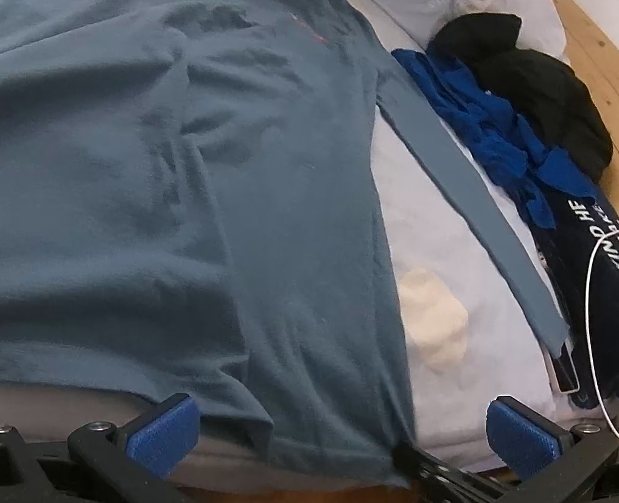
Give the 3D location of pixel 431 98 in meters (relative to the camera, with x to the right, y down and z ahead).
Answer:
(0.180, -0.236, 0.650)

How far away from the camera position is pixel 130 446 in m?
0.09

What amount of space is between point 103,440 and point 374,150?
15.93 inches

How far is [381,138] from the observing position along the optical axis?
18.57 inches

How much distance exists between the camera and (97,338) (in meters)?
0.20

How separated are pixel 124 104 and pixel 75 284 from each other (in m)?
0.12

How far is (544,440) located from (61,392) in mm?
193

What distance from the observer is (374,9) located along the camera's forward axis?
2.429ft

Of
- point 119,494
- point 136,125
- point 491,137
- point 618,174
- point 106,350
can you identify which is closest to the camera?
point 119,494

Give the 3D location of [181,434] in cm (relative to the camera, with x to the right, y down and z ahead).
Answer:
(-3.8, 5.1, 12.0)

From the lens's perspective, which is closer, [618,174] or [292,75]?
[292,75]

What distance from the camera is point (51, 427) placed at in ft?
0.57

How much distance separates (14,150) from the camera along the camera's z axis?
188mm

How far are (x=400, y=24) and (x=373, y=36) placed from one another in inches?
9.45

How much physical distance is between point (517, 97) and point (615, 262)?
0.37 meters

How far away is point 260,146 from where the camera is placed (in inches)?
12.36

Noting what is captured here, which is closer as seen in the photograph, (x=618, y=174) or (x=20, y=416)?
(x=20, y=416)

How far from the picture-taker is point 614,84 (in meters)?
0.97

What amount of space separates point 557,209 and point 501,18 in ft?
1.31

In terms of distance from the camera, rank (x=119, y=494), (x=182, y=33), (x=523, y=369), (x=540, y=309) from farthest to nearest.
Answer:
1. (x=540, y=309)
2. (x=523, y=369)
3. (x=182, y=33)
4. (x=119, y=494)

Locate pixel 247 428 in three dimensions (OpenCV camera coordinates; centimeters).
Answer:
(-3.5, 9.5, 23.3)

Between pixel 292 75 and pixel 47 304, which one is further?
pixel 292 75

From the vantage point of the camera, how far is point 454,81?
0.76m
